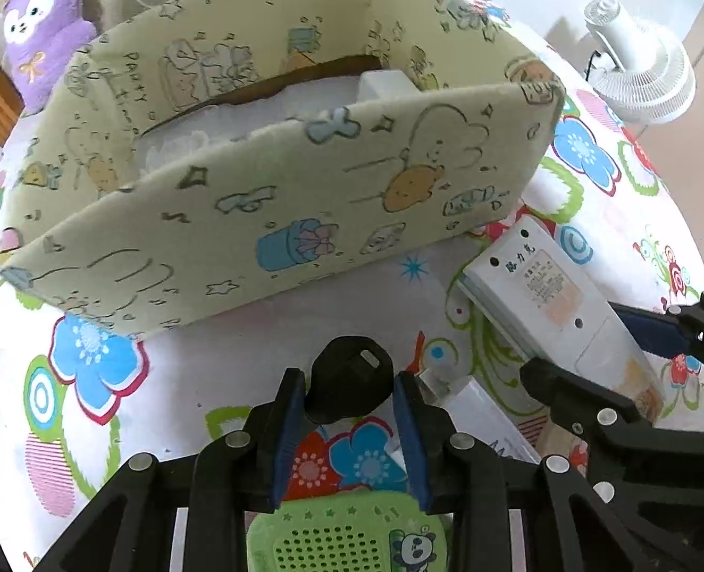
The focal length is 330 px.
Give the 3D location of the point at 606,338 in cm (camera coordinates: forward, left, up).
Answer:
(10.6, -10.8, -2.2)

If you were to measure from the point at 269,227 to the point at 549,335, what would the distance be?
0.11 meters

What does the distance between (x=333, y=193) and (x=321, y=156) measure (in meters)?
0.02

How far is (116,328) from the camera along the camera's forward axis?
113 millimetres

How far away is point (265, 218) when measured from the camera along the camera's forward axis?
0.09 metres

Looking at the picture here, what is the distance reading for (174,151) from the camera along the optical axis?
6.03 inches

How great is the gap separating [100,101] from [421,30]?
17.9 cm

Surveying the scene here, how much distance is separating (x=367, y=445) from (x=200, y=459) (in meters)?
0.09

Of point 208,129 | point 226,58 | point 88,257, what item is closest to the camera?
point 88,257

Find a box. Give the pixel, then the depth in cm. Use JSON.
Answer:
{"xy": [288, 220], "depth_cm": 9.2}

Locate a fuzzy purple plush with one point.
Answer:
[41, 24]

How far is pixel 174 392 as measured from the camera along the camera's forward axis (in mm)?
137

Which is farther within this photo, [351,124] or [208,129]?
[208,129]

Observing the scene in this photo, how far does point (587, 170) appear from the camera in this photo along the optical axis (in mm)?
193

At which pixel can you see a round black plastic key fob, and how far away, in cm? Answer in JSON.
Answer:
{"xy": [351, 379], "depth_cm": 12.1}

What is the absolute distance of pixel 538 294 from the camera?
0.12m

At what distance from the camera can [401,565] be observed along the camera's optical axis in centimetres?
10.6

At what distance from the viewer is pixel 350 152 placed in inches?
2.93

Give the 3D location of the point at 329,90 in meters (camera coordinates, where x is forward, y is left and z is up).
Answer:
(0.193, 0.015, 0.133)

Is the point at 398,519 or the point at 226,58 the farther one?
the point at 226,58
